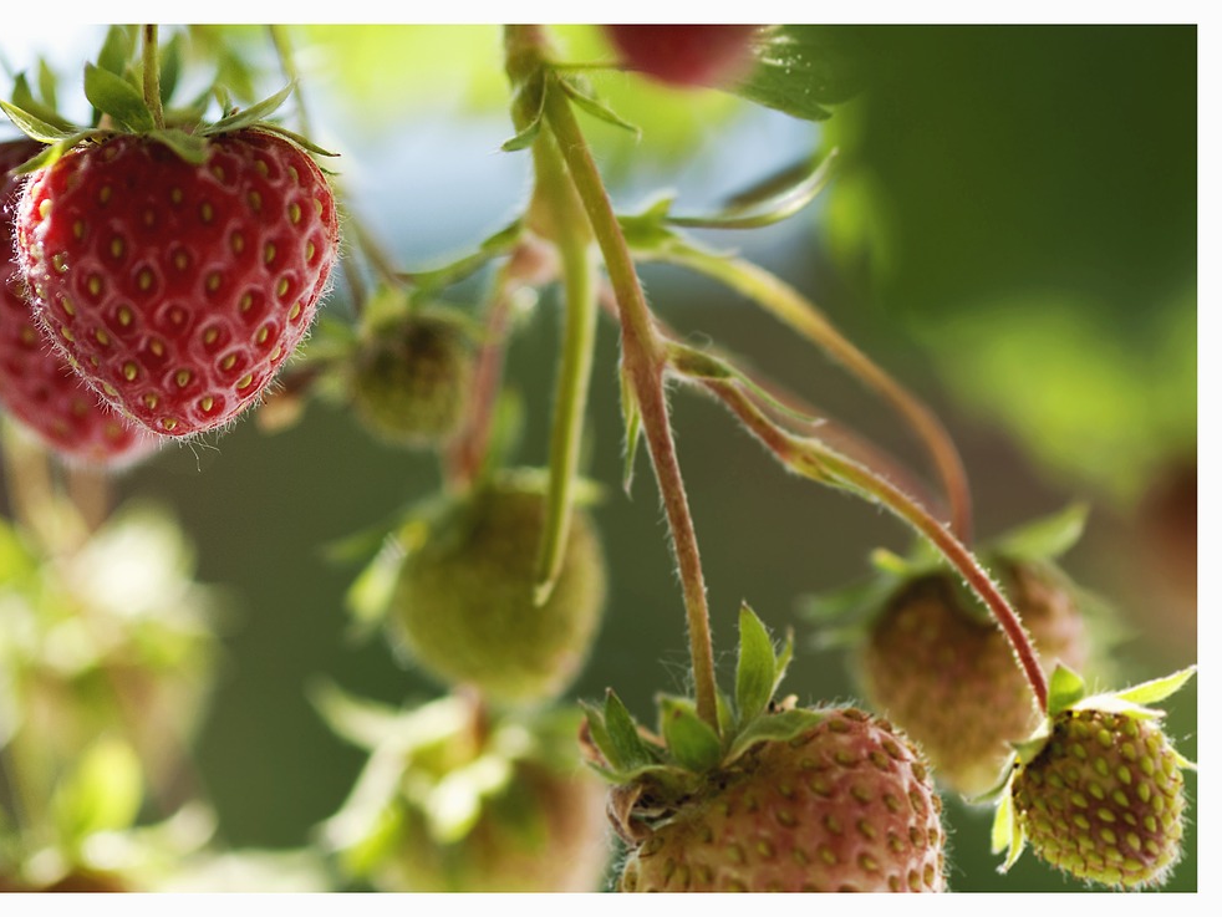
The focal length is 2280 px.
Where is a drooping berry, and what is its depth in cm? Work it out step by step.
Location: (179, 268)
Edge pixels: (32, 290), (335, 245)
Apparent span = √((335 - 32)² + (290 - 245)²) = 306 px
Actual span ≈ 2.9 cm
Depth = focal length × actual span / apparent span = 2280 × 2.9 / 306 = 21.6 cm
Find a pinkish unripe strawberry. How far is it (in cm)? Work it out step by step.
Location: (767, 793)
Edge pixels: (591, 758), (938, 821)
Apparent span = √((938 - 591)² + (821 - 758)²) = 353 px
Actual span ≈ 3.4 cm
Depth = focal length × actual span / apparent span = 2280 × 3.4 / 353 = 22.0 cm
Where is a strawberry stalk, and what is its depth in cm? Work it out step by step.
Location: (634, 341)
Edge pixels: (538, 26), (714, 723)
Apparent span = √((714 - 538)² + (723 - 26)²) = 719 px
Actual span ≈ 6.8 cm
Depth = focal length × actual span / apparent span = 2280 × 6.8 / 719 = 21.6 cm
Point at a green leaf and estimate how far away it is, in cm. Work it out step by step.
Location: (768, 199)
Edge pixels: (665, 222), (834, 171)
Apparent span = √((834 - 665)² + (222 - 171)²) = 177 px
Actual span ≈ 1.9 cm
Depth = focal length × actual span / apparent span = 2280 × 1.9 / 177 = 24.5 cm
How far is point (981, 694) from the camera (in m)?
0.253
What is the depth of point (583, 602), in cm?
28.4
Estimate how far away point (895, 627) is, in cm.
26.6
